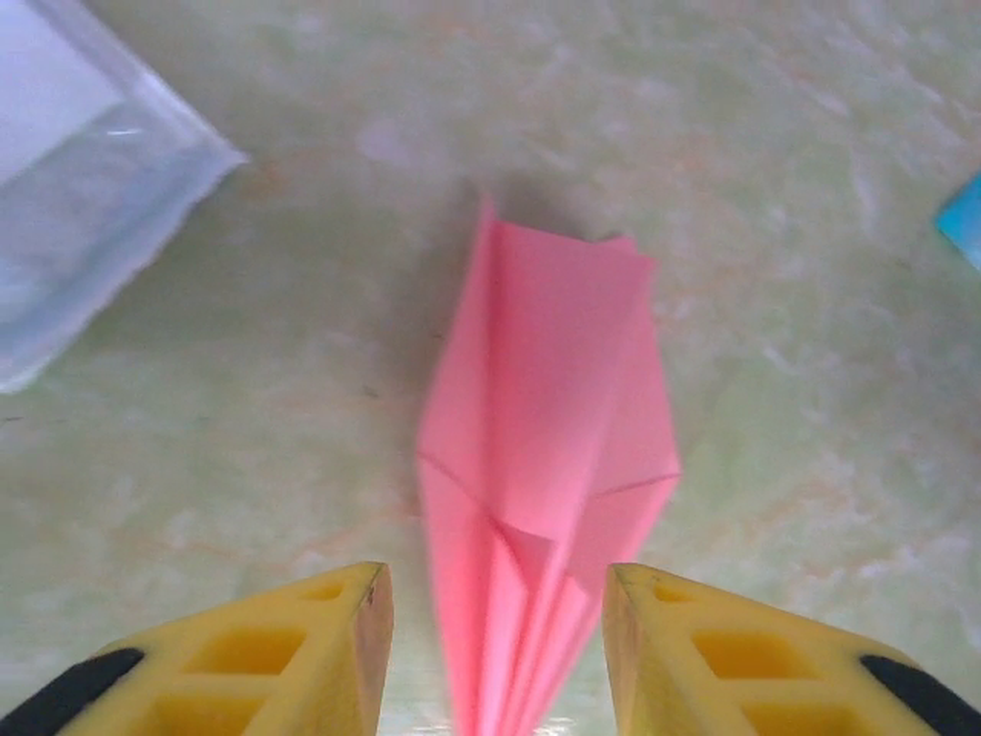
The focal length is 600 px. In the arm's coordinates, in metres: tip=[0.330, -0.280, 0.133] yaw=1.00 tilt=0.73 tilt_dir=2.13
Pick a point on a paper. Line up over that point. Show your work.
Paper: at (549, 468)
Going straight down, the gripper lands at: (376, 497)
Offset right in the image ~ 0.047 m
Offset up in the image ~ 0.010 m
Image right, in the arm's axes = (cos(yaw), sin(yaw)) = (cos(1.00), sin(1.00)) = (0.540, 0.841)
Image up, in the arm's axes = (-sin(yaw), cos(yaw)) = (-0.841, 0.540)
Move = offset right * image right + offset up * image up = 0.047 * (0.540, 0.841) + 0.010 * (-0.841, 0.540) = (0.017, 0.045) m
Target = tip + move = (0.330, -0.280) + (0.017, 0.045) = (0.347, -0.235) m
Distance to move = sqrt(0.017**2 + 0.045**2) = 0.048 m
Lined up to begin with (within 0.02 m)? 0.048 >= 0.02, so no
